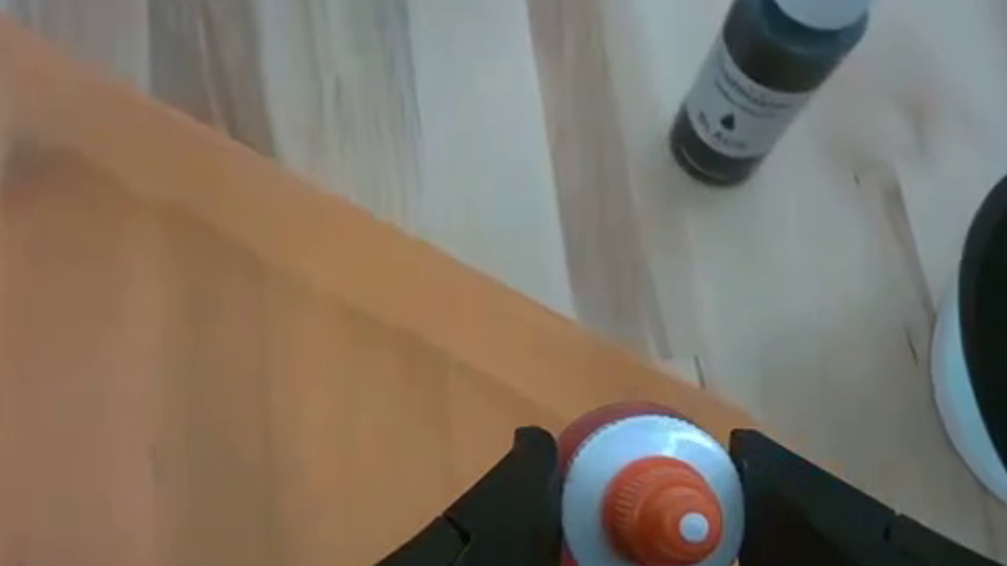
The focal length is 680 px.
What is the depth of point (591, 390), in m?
0.22
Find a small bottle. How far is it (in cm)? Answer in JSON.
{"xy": [793, 30], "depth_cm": 17.4}
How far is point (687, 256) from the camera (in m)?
0.23
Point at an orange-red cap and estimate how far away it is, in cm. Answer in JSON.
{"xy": [658, 504], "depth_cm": 8.5}
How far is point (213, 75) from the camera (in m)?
0.23
